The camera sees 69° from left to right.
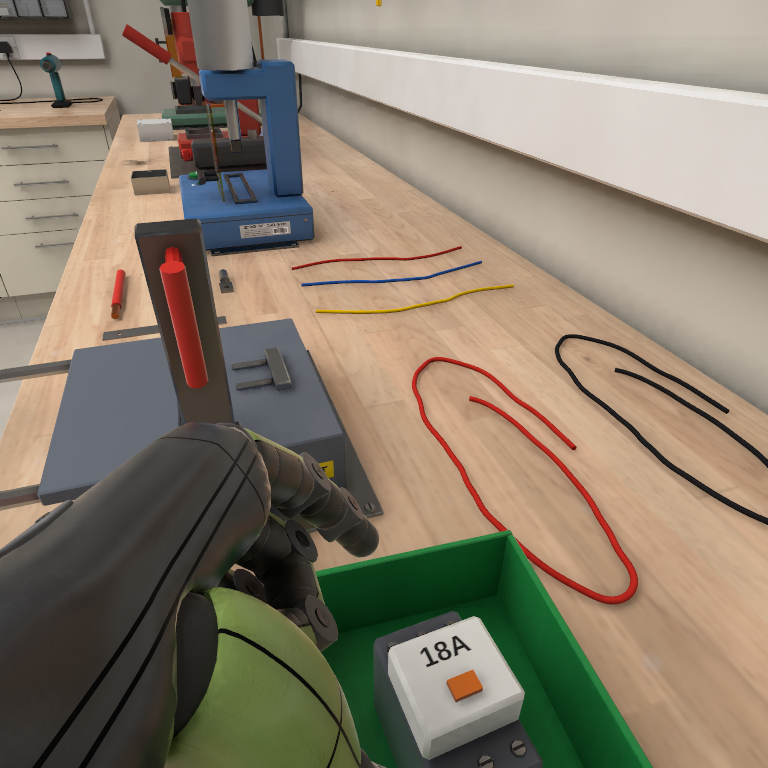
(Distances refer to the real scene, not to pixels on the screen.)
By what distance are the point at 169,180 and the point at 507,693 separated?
134.5 cm

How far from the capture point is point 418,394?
21.44 inches

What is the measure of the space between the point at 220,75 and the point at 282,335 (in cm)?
52.7

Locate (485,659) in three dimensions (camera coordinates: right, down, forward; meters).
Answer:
(0.043, 0.116, 0.235)

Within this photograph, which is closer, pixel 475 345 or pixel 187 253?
pixel 187 253

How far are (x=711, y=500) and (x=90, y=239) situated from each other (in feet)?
3.171

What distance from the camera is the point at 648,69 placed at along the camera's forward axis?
59.5 centimetres

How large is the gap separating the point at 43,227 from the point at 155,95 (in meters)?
0.946

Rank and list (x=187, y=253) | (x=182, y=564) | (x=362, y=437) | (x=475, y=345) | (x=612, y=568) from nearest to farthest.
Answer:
(x=182, y=564) < (x=187, y=253) < (x=612, y=568) < (x=362, y=437) < (x=475, y=345)

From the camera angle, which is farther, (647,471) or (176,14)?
(176,14)

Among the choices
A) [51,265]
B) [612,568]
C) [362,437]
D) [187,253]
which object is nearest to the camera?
[187,253]

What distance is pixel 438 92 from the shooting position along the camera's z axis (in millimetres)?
960

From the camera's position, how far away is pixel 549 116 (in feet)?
2.252

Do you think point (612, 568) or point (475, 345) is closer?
point (612, 568)

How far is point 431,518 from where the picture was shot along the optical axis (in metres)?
0.414

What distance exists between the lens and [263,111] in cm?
90.0

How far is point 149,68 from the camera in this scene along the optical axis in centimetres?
275.8

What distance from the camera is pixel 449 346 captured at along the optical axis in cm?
63.6

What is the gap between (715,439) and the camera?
0.495 m

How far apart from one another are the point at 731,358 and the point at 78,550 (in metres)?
0.620

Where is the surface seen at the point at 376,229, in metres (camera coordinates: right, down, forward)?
(-0.013, -0.276, 0.996)

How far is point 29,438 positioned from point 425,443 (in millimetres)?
349

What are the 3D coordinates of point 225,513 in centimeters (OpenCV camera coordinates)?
(-3.2, 2.6, 11.1)
